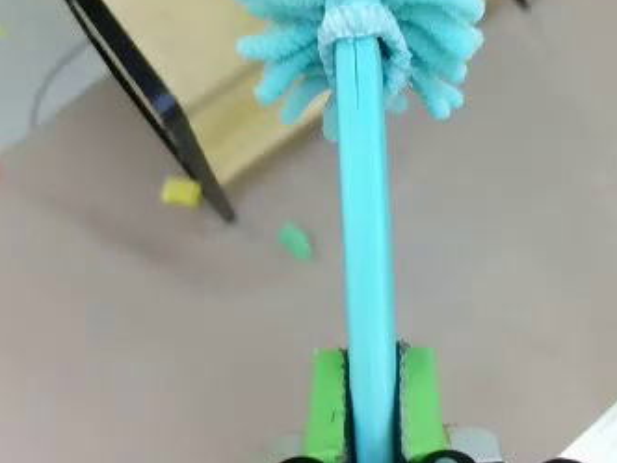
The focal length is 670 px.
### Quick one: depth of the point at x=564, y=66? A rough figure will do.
The depth is 69 cm.

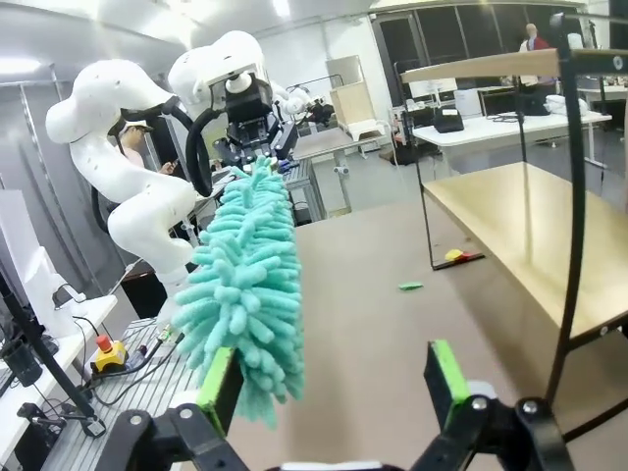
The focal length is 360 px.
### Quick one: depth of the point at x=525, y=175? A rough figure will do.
The depth is 48 cm.

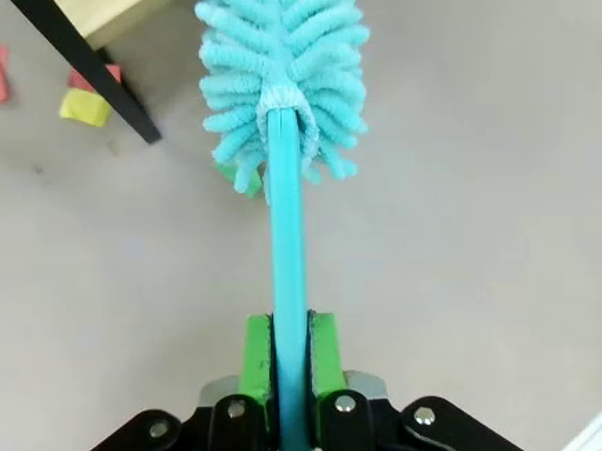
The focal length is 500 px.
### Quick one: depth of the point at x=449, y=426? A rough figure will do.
The depth is 10 cm.

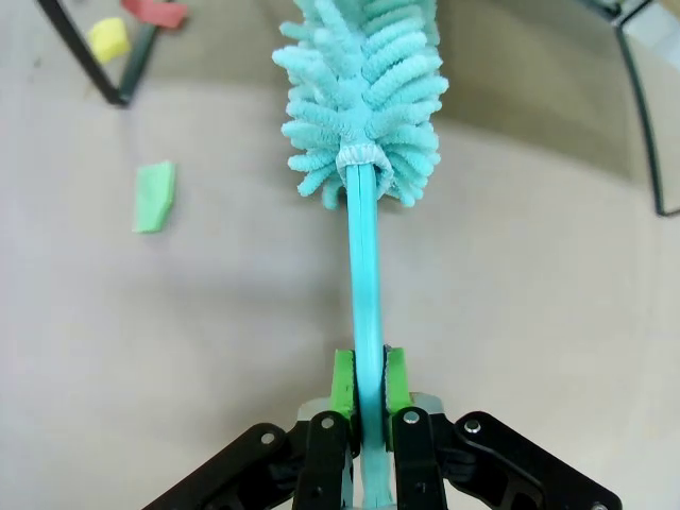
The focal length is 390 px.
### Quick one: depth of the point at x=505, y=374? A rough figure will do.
The depth is 20 cm.

